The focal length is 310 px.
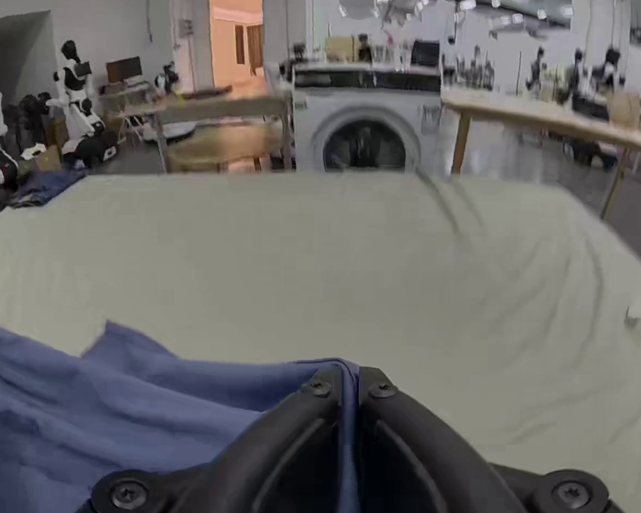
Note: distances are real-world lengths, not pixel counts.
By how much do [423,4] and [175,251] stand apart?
7653 mm

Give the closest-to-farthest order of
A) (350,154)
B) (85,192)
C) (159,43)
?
1. (85,192)
2. (350,154)
3. (159,43)

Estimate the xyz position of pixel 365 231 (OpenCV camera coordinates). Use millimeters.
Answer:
(85, -47, 575)

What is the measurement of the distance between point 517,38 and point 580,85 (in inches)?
113.09

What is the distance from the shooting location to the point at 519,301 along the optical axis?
402 mm

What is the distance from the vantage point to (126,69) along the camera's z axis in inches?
153.47

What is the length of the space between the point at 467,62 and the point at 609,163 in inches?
175.77

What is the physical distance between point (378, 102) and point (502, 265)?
851 mm

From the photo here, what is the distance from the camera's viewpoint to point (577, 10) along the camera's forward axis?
3.027 meters

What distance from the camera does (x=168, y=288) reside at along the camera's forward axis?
1.519 feet

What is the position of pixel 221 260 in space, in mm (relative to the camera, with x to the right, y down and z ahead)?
(-171, 7, 520)

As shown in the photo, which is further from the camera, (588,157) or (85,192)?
(588,157)

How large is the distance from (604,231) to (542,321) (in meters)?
0.450

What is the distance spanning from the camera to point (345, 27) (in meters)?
5.916

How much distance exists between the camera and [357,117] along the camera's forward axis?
111.5 cm

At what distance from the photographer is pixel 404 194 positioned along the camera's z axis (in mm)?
703

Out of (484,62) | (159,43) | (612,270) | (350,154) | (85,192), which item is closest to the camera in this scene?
(612,270)

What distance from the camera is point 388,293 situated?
0.438 m

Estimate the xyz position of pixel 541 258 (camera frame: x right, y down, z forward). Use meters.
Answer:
(0.410, 0.010, 0.479)

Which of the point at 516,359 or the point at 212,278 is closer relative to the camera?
the point at 516,359

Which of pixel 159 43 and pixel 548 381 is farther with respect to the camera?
pixel 159 43

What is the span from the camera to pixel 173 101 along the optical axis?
1350 mm

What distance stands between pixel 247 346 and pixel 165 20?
637.8 centimetres
